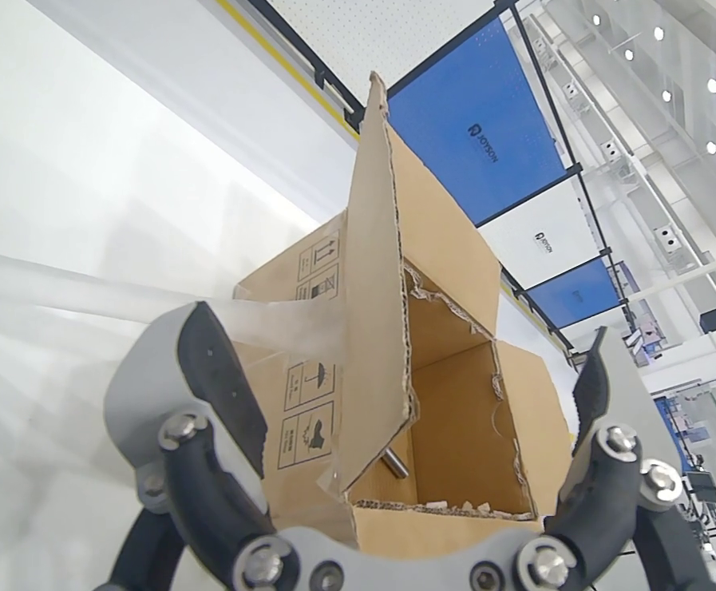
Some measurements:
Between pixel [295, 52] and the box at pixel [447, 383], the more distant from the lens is pixel [295, 52].
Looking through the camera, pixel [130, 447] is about 0.3 feet away.
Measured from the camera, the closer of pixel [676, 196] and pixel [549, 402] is pixel [549, 402].
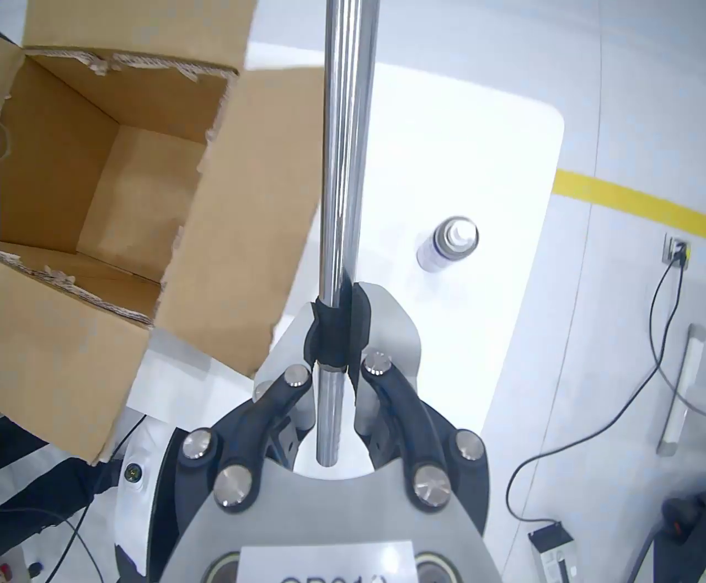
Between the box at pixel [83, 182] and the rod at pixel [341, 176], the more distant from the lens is the box.
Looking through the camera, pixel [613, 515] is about 2.8 feet away.
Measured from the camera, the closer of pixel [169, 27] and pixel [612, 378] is pixel [169, 27].
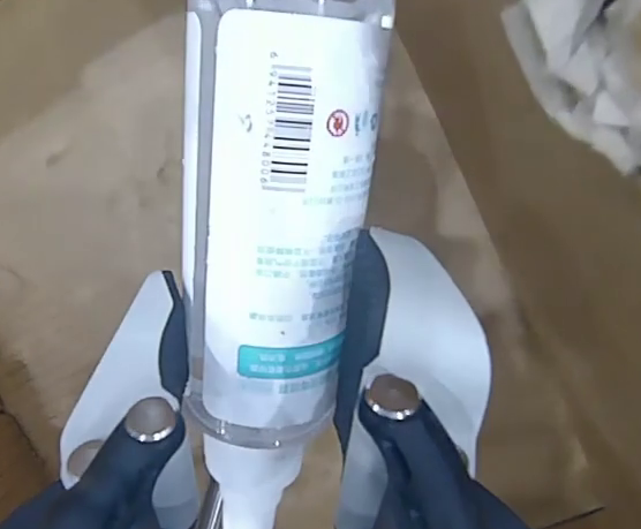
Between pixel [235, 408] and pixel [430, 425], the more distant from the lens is pixel [235, 408].
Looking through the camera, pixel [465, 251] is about 0.7 feet away.
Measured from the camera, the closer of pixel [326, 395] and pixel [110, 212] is pixel [326, 395].
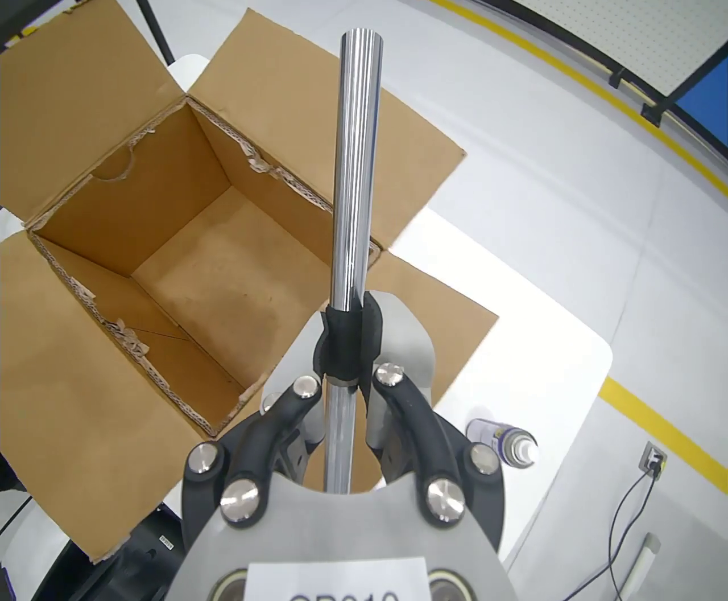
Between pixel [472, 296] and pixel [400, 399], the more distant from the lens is pixel [472, 296].
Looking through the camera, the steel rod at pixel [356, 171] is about 0.3 feet away.
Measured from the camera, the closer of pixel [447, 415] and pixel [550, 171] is pixel [447, 415].
